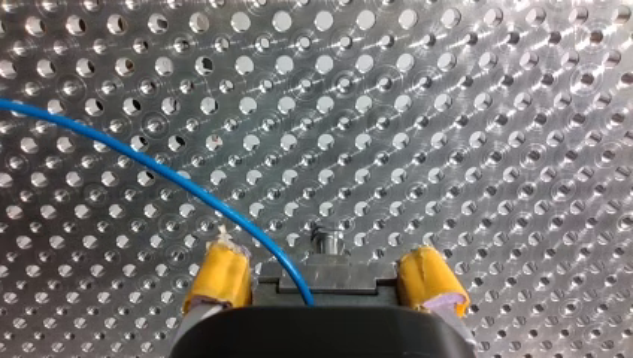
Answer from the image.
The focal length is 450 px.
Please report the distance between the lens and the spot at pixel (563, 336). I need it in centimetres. Close to 28.8 centimetres.
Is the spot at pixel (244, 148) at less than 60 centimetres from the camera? Yes
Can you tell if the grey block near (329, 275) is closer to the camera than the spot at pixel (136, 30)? Yes
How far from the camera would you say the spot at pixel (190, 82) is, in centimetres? Roughly 22.9 centimetres from the viewpoint.
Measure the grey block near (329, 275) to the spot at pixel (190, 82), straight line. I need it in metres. Around 0.144 metres.
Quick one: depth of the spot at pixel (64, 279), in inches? The camera is 10.9 inches from the spot at pixel (64, 279).
